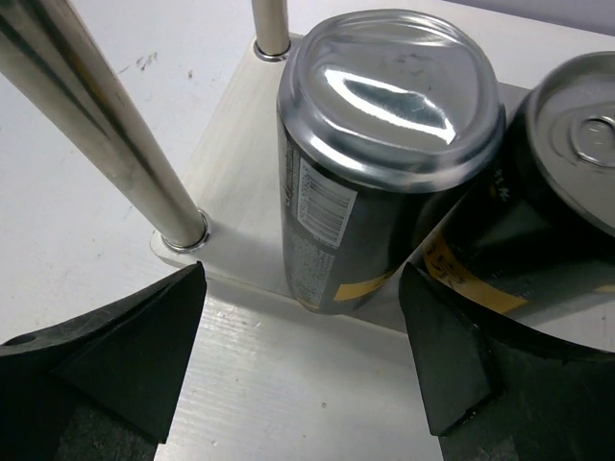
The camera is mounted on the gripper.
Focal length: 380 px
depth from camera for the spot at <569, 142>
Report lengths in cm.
Around 8.5cm
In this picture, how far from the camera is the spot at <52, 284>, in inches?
Around 11.0in
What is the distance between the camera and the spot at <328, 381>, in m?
Around 0.257m
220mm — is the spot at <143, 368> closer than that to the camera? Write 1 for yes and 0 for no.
1
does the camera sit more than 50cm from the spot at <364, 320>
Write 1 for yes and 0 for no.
0
